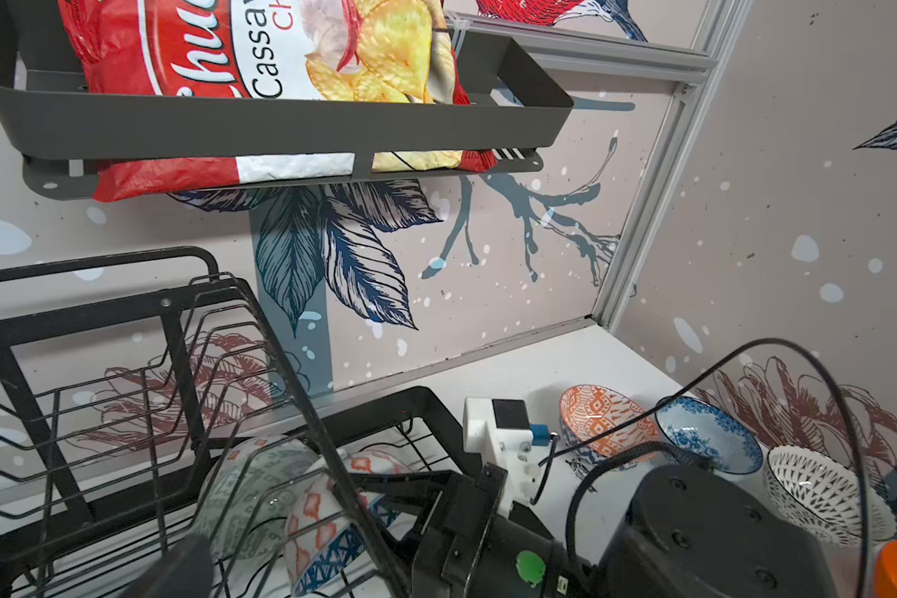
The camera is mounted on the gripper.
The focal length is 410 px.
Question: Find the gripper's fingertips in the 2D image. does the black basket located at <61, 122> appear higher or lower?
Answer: higher

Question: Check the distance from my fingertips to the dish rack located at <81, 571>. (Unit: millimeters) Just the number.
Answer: 406

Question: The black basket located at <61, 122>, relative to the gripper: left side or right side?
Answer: left

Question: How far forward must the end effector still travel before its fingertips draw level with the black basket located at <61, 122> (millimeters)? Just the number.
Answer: 166

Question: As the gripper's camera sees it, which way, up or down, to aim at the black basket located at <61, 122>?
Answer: up

